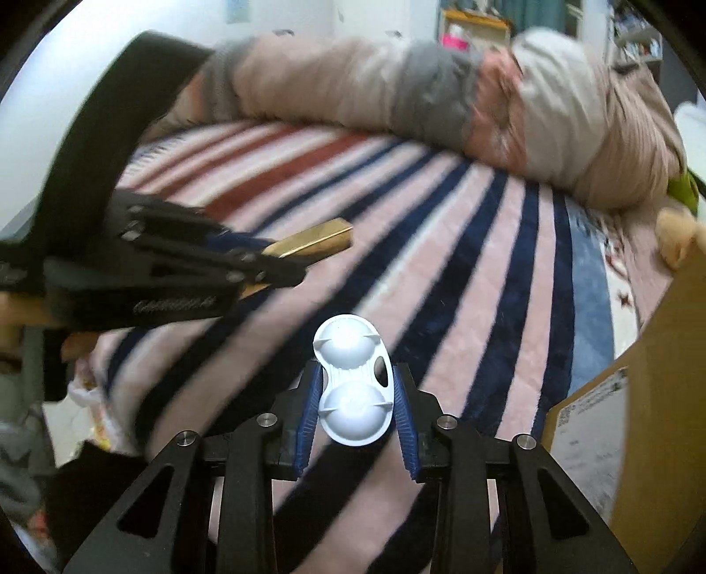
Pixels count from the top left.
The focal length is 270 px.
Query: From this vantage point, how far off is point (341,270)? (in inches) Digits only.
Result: 10.8
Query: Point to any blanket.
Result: (486,274)
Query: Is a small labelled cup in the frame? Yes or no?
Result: No
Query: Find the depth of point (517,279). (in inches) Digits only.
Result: 10.7
